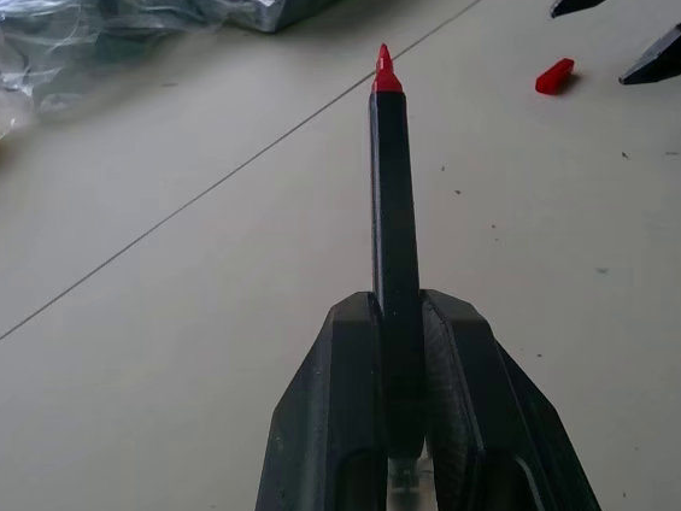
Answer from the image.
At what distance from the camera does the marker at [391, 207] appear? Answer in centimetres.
10.0
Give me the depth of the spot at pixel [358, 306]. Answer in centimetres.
8.5
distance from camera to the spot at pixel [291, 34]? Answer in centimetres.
36.6
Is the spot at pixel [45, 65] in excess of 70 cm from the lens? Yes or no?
No
